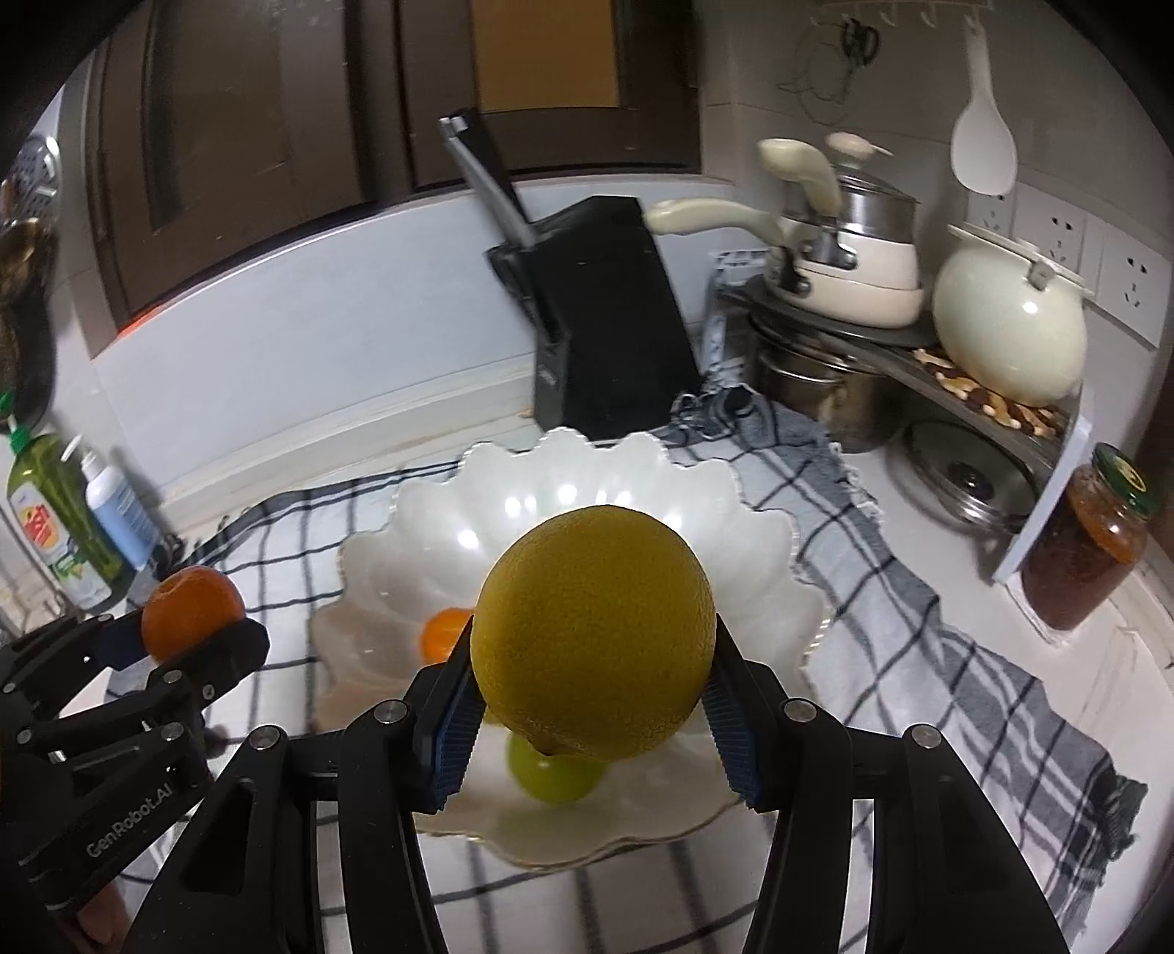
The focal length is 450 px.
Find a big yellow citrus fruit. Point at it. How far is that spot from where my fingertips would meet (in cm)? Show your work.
Where the fingertips would meet: pixel (596, 630), depth ≈ 12.9 cm
Big yellow citrus fruit: pixel (592, 630), depth ≈ 8.0 cm
Ahead = object depth - fingertip depth = 8.0 - 12.9 = -4.9 cm
Right of the fingertips ≈ -0.1 cm
Down from the fingertips ≈ -1.4 cm
Distance = √(ahead² + right² + down²) = √((-4.9)² + (-0.1)² + (-1.4)²) = 5.1 cm
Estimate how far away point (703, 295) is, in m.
0.45
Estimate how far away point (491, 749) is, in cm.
21.8
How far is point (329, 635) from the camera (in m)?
0.22
